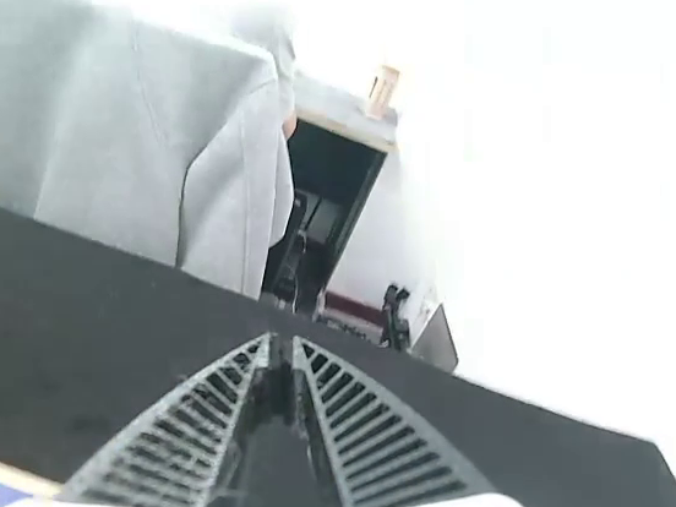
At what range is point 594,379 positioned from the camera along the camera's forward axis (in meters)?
0.867

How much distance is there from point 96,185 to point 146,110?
124 millimetres

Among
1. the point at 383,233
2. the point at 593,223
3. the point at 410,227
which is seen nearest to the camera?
the point at 593,223

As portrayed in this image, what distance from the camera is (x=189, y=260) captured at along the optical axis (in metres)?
0.770

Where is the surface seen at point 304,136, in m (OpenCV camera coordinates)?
(-0.114, -0.396, 1.877)

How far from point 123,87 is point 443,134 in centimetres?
109.4

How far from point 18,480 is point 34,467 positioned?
0.015 meters

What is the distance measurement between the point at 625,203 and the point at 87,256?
76.9cm

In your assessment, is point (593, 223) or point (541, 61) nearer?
point (593, 223)

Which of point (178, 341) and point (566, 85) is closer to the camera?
point (178, 341)

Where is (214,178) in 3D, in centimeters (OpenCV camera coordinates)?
(-16.3, -10.0, 73.2)

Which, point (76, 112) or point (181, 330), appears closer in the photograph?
point (181, 330)

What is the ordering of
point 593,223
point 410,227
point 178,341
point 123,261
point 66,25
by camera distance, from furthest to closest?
point 410,227
point 593,223
point 66,25
point 123,261
point 178,341

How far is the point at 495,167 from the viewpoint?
128.2 centimetres

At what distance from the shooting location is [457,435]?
536mm

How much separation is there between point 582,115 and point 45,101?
2.858 ft

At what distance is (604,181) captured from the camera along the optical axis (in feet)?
3.041

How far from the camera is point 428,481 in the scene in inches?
3.31

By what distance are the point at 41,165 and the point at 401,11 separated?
1446mm

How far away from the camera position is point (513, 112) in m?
1.249

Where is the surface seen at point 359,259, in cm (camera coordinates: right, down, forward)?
(8.2, 2.1, 213.5)

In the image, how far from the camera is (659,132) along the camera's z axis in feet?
2.745

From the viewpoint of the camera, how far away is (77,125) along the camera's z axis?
704 mm
